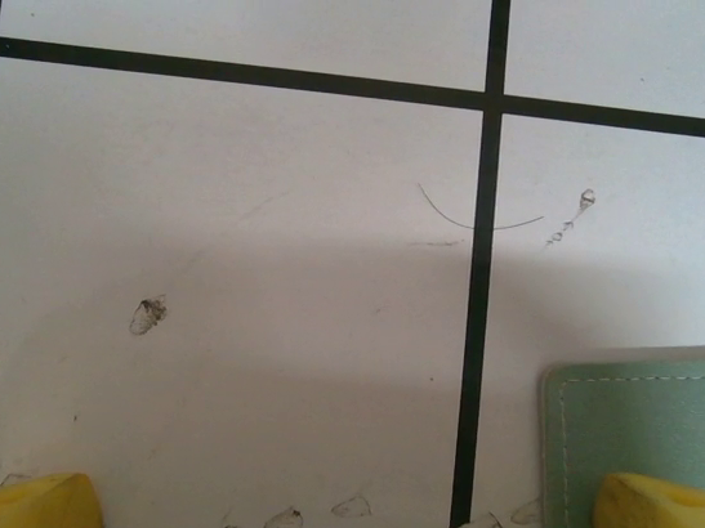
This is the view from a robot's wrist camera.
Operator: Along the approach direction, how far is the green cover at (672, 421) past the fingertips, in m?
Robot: 0.010 m.
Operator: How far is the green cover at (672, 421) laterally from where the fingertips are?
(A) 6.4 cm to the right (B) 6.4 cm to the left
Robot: (A) 6.4 cm to the right
